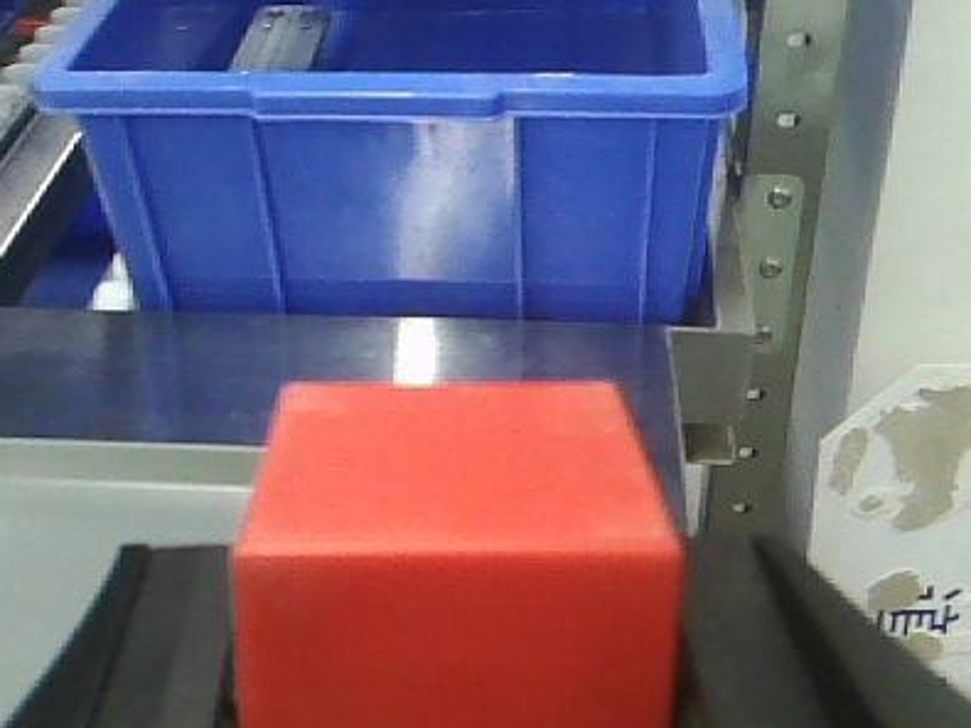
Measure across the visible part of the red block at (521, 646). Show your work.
Actual size ≈ 3.3 cm
Endpoints: (237, 646), (679, 646)
Apparent size = 679 − 237 = 442 px
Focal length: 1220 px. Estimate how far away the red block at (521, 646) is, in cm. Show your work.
Distance = focal length × actual size ÷ apparent size = 1220 × 3.3 ÷ 442 = 9.1 cm
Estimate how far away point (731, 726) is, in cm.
10.5
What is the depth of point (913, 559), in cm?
89.2
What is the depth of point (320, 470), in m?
0.098
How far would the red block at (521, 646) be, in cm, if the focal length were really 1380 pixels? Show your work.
Distance = focal length × actual size ÷ apparent size = 1380 × 3.3 ÷ 442 = 10.3 cm
